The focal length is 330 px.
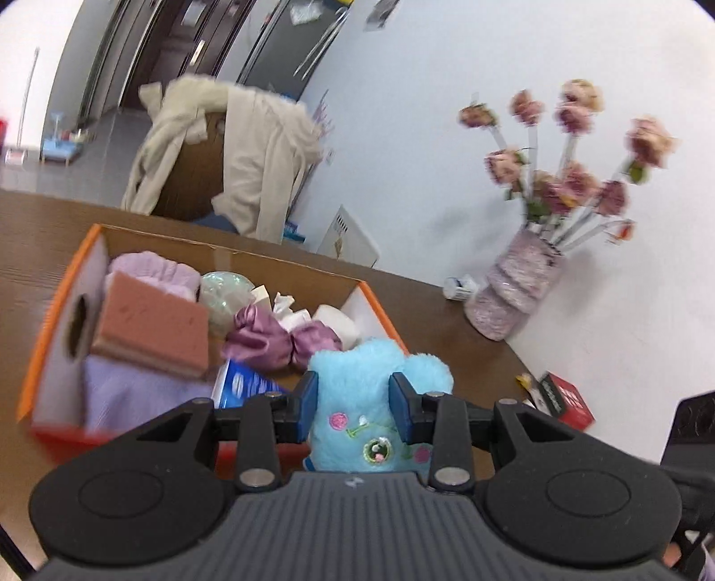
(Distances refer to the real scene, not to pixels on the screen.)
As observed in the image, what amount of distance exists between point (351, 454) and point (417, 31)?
1729 millimetres

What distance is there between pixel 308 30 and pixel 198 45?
2.003 meters

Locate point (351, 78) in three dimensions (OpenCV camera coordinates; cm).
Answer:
(-2.8, -128.9, 165.8)

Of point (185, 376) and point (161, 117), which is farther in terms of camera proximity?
point (161, 117)

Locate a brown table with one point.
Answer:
(40, 232)

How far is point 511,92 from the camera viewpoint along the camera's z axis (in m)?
0.768

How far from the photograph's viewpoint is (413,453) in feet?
0.413

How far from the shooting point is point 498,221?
789mm

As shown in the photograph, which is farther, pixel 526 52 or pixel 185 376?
pixel 526 52

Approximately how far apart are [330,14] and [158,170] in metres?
2.312

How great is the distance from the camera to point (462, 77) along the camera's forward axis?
3.086 ft

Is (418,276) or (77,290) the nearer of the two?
(77,290)

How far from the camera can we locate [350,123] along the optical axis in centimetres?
156.7

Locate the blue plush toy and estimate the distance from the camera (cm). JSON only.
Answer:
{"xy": [361, 380], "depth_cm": 14.4}

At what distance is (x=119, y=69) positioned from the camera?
2351 mm

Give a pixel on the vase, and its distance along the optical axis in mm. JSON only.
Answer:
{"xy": [519, 286], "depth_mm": 599}

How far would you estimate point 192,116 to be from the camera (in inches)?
28.79

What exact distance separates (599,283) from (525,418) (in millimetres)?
644

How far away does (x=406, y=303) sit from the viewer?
0.606 m

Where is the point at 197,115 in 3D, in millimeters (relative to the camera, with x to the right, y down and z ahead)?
(-438, -500, 741)
